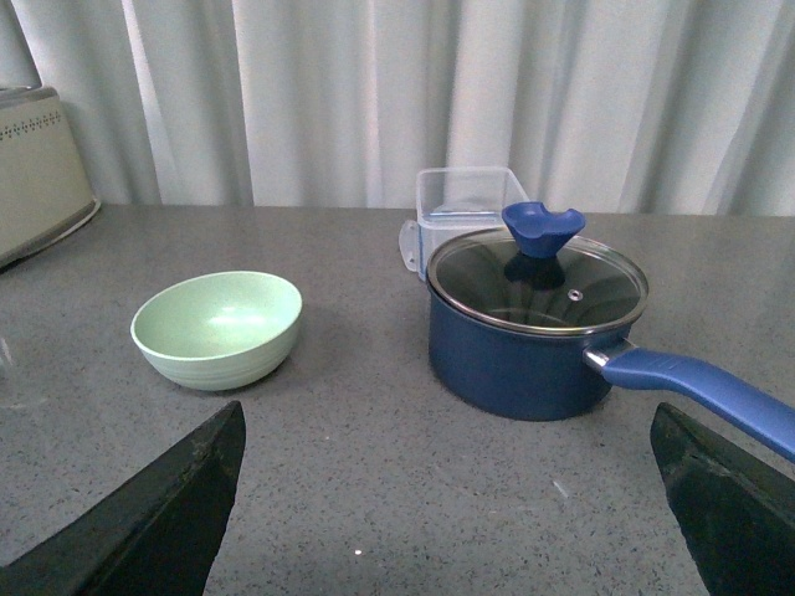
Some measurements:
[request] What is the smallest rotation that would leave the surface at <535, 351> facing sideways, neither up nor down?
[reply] 6 deg
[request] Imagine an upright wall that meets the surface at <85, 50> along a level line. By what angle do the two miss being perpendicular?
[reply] 89 deg
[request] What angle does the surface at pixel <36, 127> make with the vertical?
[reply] 0 deg
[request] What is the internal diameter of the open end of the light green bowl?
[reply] 13 centimetres
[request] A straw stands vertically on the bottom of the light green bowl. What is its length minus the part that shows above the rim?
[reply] 4 centimetres
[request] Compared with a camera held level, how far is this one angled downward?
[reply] 30 deg
